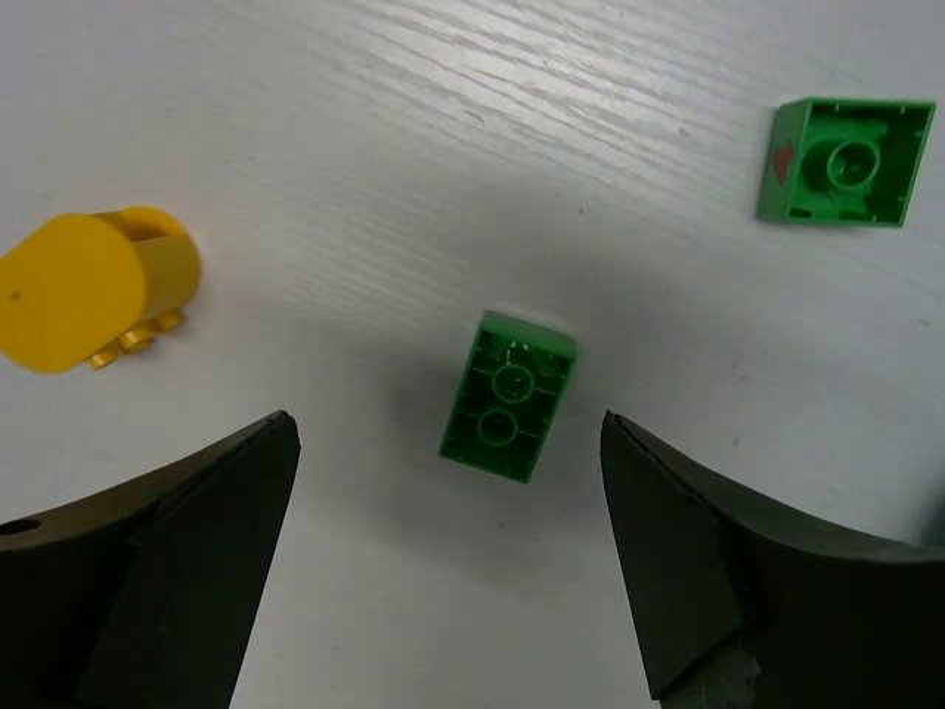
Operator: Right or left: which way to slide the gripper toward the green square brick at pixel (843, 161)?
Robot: Right, as far as I can tell.
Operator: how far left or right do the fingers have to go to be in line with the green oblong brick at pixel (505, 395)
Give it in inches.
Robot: Maybe 0.6 in to the right.
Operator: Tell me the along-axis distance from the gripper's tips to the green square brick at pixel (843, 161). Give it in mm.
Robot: I'd say 64 mm.
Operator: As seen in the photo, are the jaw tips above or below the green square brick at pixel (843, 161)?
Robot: The jaw tips appear below the green square brick at pixel (843, 161) in the photo.
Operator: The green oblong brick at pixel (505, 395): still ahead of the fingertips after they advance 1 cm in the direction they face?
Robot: yes
